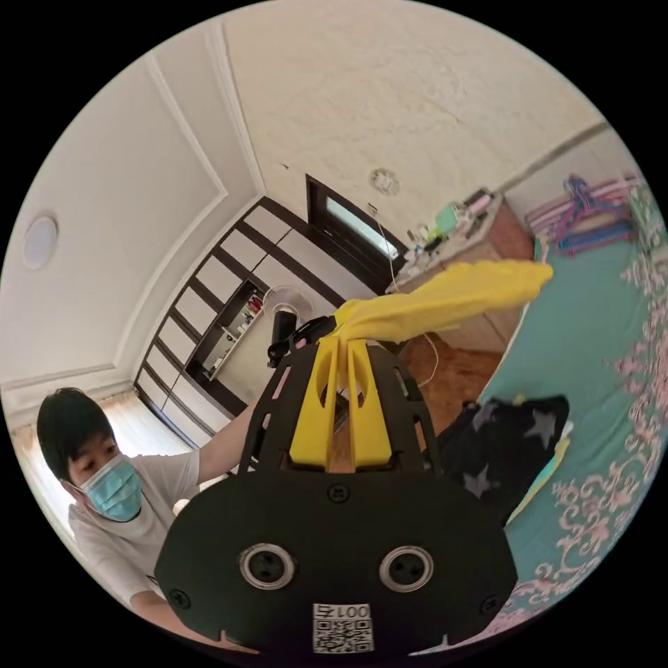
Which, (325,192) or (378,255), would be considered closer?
(325,192)

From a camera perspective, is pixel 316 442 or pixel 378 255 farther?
pixel 378 255

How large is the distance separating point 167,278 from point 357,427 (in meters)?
3.493

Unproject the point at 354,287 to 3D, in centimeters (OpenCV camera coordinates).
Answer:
(30.6, -80.7, 285.9)

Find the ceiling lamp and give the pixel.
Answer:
(40, 241)

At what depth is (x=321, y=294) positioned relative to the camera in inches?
110.54

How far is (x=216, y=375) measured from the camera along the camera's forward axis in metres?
3.088

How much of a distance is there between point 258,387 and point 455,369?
299.8 cm

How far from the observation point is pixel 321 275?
2.790 meters

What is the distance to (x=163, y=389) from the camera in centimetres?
247.9

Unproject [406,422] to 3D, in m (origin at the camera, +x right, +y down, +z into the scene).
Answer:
(0.028, 0.031, 0.069)

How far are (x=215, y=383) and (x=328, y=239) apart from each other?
303.3cm

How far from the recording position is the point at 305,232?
2.722 meters

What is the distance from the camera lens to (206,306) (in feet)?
8.570

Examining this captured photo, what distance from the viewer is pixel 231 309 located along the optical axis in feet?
9.307

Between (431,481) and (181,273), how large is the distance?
3620 millimetres

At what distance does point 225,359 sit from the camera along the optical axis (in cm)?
297.3
